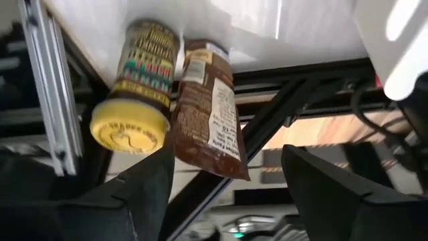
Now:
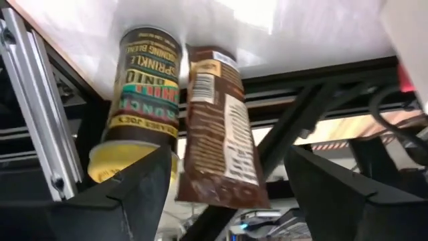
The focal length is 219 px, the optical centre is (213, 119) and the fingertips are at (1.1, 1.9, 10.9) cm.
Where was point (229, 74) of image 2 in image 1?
[219, 62]
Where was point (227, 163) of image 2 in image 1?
[211, 134]
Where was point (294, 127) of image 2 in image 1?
[277, 115]
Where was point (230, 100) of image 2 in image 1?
[218, 84]
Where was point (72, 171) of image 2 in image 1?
[75, 147]
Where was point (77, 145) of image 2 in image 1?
[81, 126]
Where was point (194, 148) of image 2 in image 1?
[181, 115]
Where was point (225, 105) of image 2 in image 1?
[213, 87]
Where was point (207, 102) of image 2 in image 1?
[198, 82]
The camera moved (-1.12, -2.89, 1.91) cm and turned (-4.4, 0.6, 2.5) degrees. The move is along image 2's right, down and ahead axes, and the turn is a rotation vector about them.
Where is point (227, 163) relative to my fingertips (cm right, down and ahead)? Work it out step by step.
In image 1: (211, 134)
Lens distortion: small
Corrected for the turn = (211, 134) rotated by (4.4, -0.6, -2.5) degrees = (209, 117)
Parallax in y = 117 - 163 = -46 px
Pixels from centre = 117 - 119 = -2 px
Depth = (focal length * move down - pixels from centre * move ahead) / parallax = (219 * (-2.89) - (-2) * 1.91) / (-46) = (-632.91 - (-3.82)) / (-46) = -629.09 / (-46) = 13.7 cm
Right of the camera = (x - centre x) * depth / focal length = (227 - 213) * 13.7 / 219 = 0.9 cm
Down from the camera = (y - centre y) * depth / focal length = (163 - 119) * 13.7 / 219 = 2.8 cm
From the fingertips = (right, down, depth) - fingertips = (0.9, 2.8, 13.7) - (1.1, 1.9, 10.9) = (-0.2, 0.9, 2.8) cm
Would the fingertips close on that exact spot? no
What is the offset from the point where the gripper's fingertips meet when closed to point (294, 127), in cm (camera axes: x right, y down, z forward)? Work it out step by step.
In image 1: (277, 115)
Lens distortion: small
Corrected for the turn = (277, 115) rotated by (4.4, -0.6, -2.5) degrees = (274, 95)
Parallax in y = 95 - 127 = -32 px
Pixels from centre = 95 - 119 = -24 px
Depth = (focal length * move down - pixels from centre * move ahead) / parallax = (219 * (-2.89) - (-24) * 1.91) / (-32) = (-632.91 - (-45.84)) / (-32) = -587.07 / (-32) = 18.3 cm
Right of the camera = (x - centre x) * depth / focal length = (294 - 213) * 18.3 / 219 = 6.8 cm
Down from the camera = (y - centre y) * depth / focal length = (127 - 119) * 18.3 / 219 = 0.7 cm
From the fingertips = (right, down, depth) - fingertips = (6.8, 0.7, 18.3) - (1.1, 1.9, 10.9) = (5.7, -1.2, 7.4) cm
Would the fingertips close on that exact spot? no
